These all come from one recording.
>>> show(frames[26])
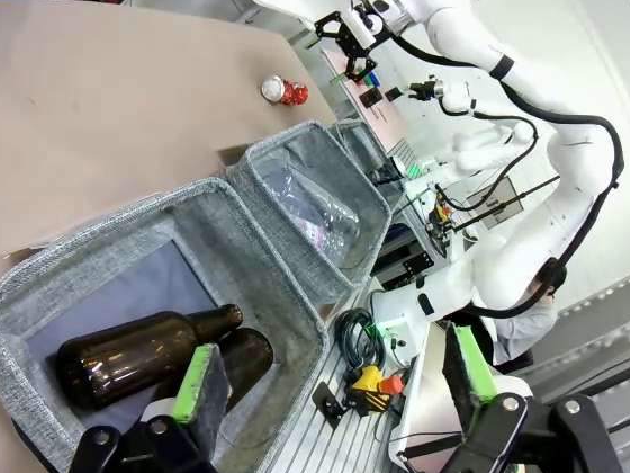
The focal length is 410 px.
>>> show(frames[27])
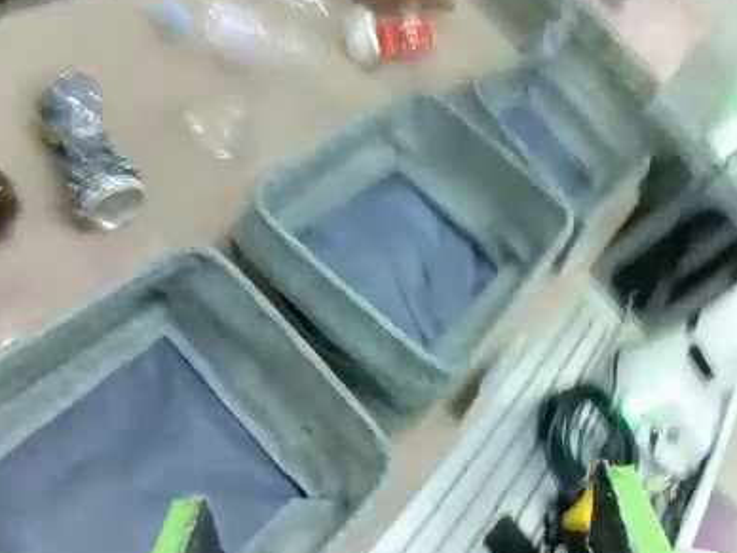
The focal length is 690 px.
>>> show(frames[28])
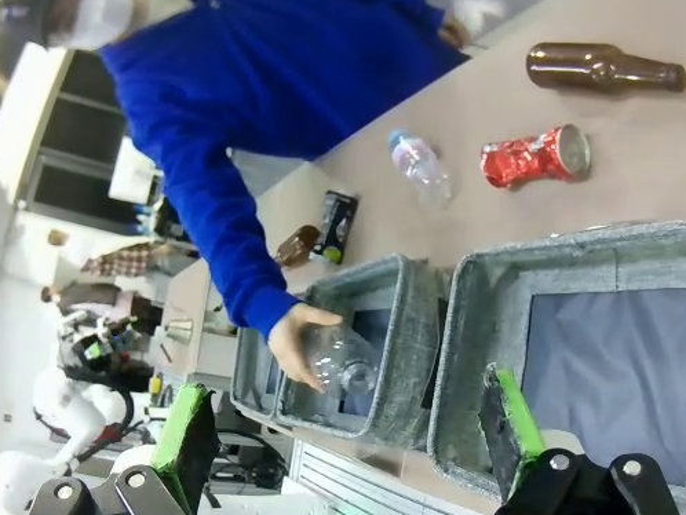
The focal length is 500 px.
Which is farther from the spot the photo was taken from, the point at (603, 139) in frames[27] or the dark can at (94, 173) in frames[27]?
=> the point at (603, 139) in frames[27]
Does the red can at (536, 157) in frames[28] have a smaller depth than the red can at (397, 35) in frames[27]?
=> yes
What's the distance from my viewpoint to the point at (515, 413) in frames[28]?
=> 12.5 cm
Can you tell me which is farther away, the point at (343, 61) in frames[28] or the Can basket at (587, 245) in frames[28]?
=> the point at (343, 61) in frames[28]
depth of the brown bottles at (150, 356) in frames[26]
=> 28.2 cm
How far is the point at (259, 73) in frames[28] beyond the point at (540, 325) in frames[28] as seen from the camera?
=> 37.9 cm
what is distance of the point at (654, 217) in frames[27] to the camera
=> 202.3 cm
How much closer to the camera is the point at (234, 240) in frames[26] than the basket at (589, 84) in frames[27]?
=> 56.2 cm
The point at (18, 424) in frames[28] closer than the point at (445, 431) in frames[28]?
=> no
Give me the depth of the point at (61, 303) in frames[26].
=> 28.0 cm
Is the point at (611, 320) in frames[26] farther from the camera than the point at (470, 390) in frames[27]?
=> yes
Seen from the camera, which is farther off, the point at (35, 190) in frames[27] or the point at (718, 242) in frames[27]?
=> the point at (718, 242) in frames[27]
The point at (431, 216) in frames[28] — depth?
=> 69.6 cm
